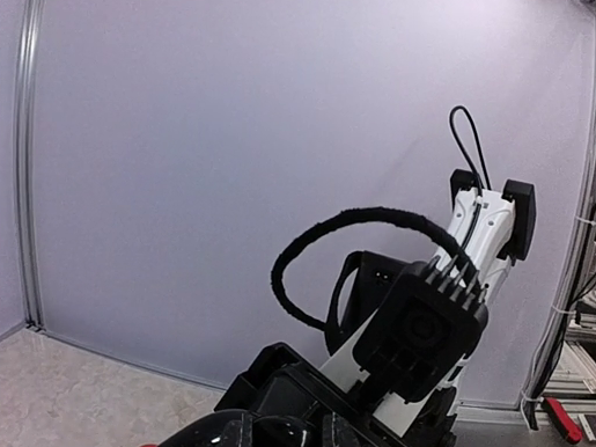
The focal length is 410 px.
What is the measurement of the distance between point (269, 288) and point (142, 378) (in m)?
0.270

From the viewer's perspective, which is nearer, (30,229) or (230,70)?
(230,70)

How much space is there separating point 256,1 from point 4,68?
0.496m

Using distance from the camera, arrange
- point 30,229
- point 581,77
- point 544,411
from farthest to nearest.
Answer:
point 30,229 → point 544,411 → point 581,77

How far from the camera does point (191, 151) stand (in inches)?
25.25

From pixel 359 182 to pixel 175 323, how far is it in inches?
16.27

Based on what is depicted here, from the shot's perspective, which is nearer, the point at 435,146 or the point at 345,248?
the point at 435,146

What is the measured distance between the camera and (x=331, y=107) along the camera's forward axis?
1.940 ft

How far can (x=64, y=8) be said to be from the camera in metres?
0.624

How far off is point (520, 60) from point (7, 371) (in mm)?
986

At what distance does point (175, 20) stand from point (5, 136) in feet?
1.320

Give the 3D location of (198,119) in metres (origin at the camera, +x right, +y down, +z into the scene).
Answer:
(-0.158, -0.166, 0.629)

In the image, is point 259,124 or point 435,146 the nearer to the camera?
point 435,146

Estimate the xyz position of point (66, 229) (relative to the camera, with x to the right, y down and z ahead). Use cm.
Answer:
(-45.3, 1.1, 71.5)

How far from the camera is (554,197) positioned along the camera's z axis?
0.559 meters

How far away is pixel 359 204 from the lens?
24.15 inches

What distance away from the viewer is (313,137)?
0.605 m

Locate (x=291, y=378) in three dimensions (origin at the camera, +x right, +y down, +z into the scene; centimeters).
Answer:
(-0.3, 6.3, 16.0)

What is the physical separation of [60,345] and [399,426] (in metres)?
0.725

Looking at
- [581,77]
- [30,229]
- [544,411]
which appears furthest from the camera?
[30,229]

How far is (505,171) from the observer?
1.857ft

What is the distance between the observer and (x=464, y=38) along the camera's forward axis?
0.536m

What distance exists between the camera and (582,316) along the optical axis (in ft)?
3.342
